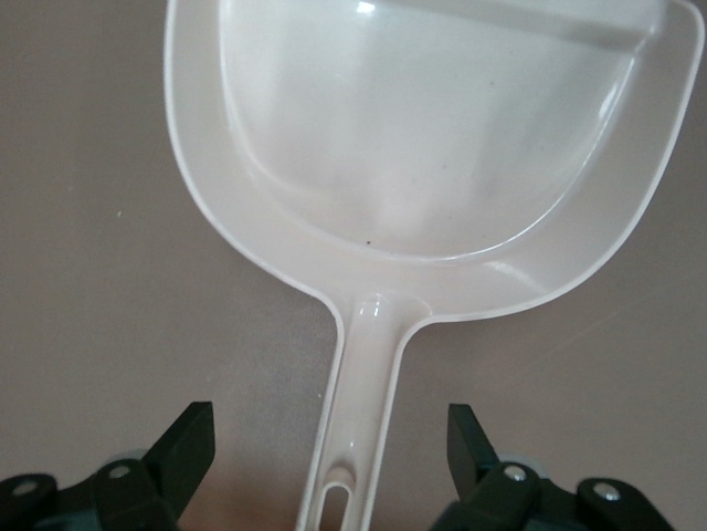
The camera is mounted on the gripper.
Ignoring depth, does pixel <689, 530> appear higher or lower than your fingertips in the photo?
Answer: In the photo, pixel <689, 530> appears lower than the fingertips.
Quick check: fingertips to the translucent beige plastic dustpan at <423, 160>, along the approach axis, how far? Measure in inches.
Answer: 2.8 inches more.
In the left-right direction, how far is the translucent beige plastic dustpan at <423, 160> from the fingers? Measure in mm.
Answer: Should be 45 millimeters right.
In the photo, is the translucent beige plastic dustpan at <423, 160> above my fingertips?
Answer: Yes.
